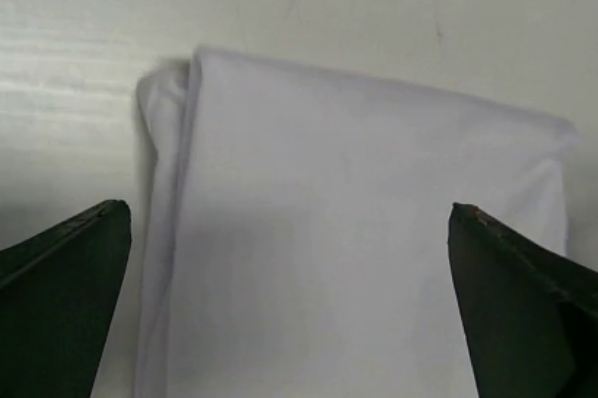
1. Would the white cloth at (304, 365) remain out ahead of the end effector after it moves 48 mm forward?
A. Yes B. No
B
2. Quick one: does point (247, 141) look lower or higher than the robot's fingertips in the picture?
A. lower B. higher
B
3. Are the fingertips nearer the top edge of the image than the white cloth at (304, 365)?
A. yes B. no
A
